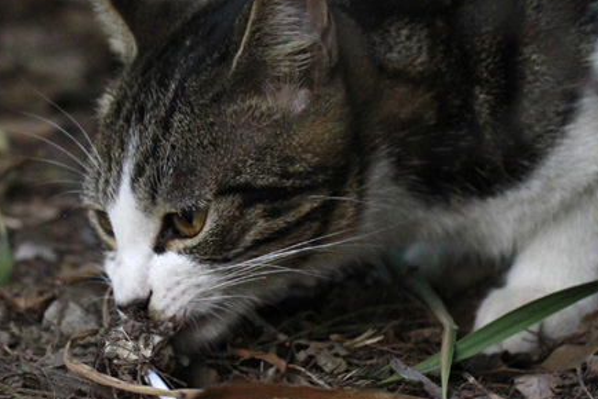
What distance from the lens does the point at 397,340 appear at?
2.96 metres

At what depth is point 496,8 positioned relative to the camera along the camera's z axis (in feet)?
9.61

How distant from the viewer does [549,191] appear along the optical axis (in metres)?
3.00

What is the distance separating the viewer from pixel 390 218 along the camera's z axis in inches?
118

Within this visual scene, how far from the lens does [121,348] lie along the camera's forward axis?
264 centimetres

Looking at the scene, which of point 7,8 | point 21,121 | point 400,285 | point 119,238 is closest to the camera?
point 119,238

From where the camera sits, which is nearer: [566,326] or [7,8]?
[566,326]

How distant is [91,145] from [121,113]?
0.19 metres

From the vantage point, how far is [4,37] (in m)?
4.54

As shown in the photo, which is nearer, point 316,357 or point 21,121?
point 316,357

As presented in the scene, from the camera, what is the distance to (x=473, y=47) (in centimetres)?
293

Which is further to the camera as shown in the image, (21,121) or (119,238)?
(21,121)

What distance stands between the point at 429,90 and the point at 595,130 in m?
0.42

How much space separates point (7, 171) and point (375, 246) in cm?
132

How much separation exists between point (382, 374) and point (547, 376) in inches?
15.1

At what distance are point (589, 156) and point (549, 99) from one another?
0.60 ft

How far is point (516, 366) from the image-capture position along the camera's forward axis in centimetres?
290

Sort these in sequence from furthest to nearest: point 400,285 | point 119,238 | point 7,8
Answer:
1. point 7,8
2. point 400,285
3. point 119,238

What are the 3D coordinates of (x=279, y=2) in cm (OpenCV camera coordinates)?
(-5, -43, 259)

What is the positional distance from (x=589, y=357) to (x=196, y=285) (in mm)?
949

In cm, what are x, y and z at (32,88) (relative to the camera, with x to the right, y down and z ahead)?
(-93, -39, 406)

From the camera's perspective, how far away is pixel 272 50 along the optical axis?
2.67 metres

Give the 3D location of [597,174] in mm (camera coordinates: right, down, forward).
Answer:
(738, -62, 2988)
